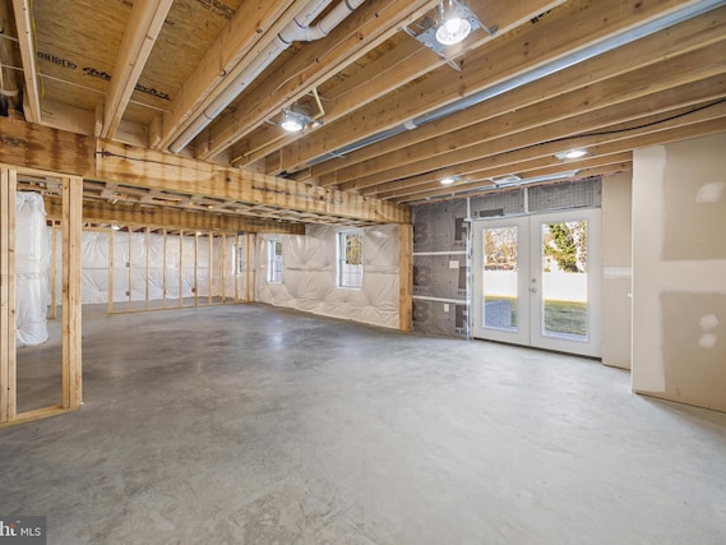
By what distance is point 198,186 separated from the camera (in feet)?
11.4

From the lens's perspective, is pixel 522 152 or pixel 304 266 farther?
pixel 304 266

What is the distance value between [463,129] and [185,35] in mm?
2209

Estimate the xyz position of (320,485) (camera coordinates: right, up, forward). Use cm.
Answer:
(-23, -116, 186)

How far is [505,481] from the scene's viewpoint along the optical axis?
6.22 ft

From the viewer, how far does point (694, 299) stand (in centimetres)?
295

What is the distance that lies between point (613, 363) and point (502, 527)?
343 cm

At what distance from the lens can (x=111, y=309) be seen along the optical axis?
8068 millimetres

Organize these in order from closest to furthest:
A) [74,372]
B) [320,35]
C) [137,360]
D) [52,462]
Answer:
[320,35], [52,462], [74,372], [137,360]

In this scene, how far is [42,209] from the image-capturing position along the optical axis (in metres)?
5.14

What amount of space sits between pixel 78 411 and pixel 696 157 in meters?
5.63

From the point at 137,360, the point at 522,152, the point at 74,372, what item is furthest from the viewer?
the point at 137,360

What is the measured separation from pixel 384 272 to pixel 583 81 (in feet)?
15.6

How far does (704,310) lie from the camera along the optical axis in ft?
9.55

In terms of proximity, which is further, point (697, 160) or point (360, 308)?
point (360, 308)

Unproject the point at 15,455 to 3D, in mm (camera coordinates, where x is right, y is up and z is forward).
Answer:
(-2193, -1155, 2178)

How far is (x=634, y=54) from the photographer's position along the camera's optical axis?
186cm

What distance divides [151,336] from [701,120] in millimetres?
7082

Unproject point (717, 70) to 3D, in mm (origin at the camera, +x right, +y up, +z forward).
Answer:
(1988, 1128, 1891)

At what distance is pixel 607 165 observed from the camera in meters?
3.68

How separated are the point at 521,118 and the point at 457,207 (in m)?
2.91

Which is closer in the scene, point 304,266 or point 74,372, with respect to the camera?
point 74,372

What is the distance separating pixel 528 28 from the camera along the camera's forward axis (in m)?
1.84
